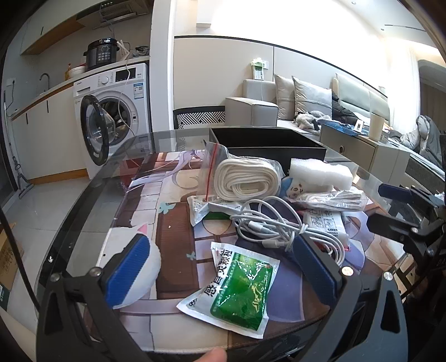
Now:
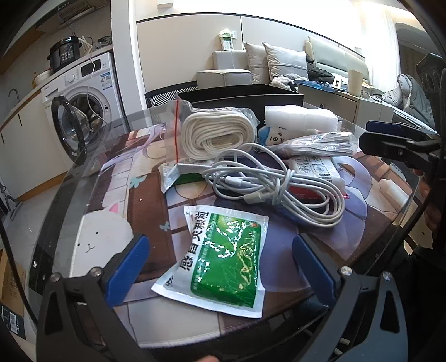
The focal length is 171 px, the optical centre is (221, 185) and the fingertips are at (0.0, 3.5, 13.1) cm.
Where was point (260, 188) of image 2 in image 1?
[277, 236]
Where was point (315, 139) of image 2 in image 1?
[330, 197]
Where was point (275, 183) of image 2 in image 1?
[290, 235]
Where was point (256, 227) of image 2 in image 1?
[269, 268]
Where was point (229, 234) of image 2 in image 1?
[247, 272]
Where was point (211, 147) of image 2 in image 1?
[239, 191]
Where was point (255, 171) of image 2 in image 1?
[276, 223]
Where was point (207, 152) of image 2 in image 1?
[235, 195]
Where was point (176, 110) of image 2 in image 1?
[214, 152]
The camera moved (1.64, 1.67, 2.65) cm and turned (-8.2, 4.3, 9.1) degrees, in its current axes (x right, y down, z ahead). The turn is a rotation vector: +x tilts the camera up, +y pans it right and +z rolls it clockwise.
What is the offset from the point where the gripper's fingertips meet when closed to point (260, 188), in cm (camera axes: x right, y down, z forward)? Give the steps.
In image 1: (277, 236)
Lens distortion: too large to triangulate
Depth ≈ 14.7 cm
Right of the camera = (x - centre x) · depth / focal length = (260 - 221) · 14.7 / 171 = 3.4 cm
Down from the camera = (y - centre y) · depth / focal length = (188 - 185) · 14.7 / 171 = 0.3 cm
From the fingertips = (right, down, depth) - fingertips = (3.4, 0.3, 14.7) - (0.0, 3.5, 13.1) = (3.4, -3.2, 1.6) cm
Would the fingertips close on that exact spot? no
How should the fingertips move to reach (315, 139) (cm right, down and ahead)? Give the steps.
In image 1: (330, 197)
Lens distortion: too large to triangulate
Depth ≈ 15.8 cm
Right of the camera ≈ 9.9 cm
Down from the camera ≈ -4.8 cm
From the fingertips = (right, down, depth) - fingertips = (9.9, -4.8, 15.8) - (0.0, 3.5, 13.1) = (9.9, -8.3, 2.7) cm
Would the fingertips close on that exact spot? no
